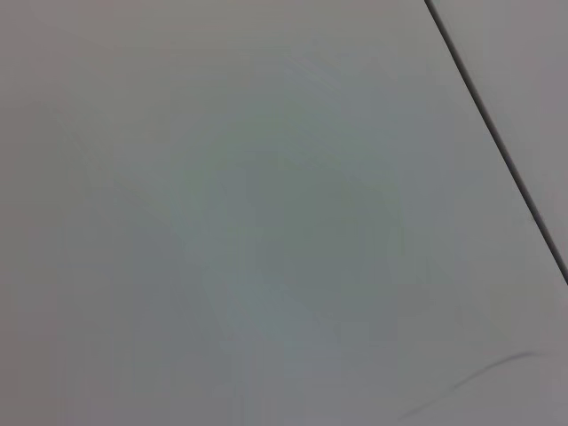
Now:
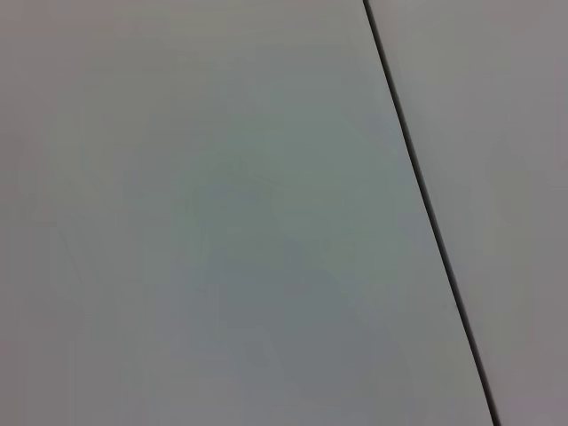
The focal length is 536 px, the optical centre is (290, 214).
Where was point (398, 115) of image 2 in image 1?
[446, 41]
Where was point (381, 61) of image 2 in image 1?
out of view
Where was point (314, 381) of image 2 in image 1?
[403, 315]
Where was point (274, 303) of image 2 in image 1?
[351, 246]
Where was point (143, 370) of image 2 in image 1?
[233, 329]
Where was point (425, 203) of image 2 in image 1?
[487, 124]
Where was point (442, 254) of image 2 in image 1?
[512, 172]
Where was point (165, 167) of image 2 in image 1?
[222, 130]
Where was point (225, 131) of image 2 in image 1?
[275, 86]
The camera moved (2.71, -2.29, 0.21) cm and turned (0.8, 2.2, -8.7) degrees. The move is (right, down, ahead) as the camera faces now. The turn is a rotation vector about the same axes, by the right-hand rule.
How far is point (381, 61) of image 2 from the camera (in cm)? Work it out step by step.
In image 1: out of view, so can't triangulate
Depth by eye: about 30.9 cm
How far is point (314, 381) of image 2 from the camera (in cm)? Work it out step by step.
In image 1: (403, 315)
Lens distortion: small
Without the rotation = (403, 315) rotated by (-0.8, -2.2, 8.7) degrees = (365, 336)
Shift in x = 365 - 314 = 51 px
Pixels from centre = 365 - 290 = 75 px
Depth = (focal length * move right - pixels from centre * move ahead) / shift = (536 * 2.71 - 75 * 0.21) / 51 = (1452.56 - 15.75) / 51 = 1436.81 / 51 = 28.2 cm
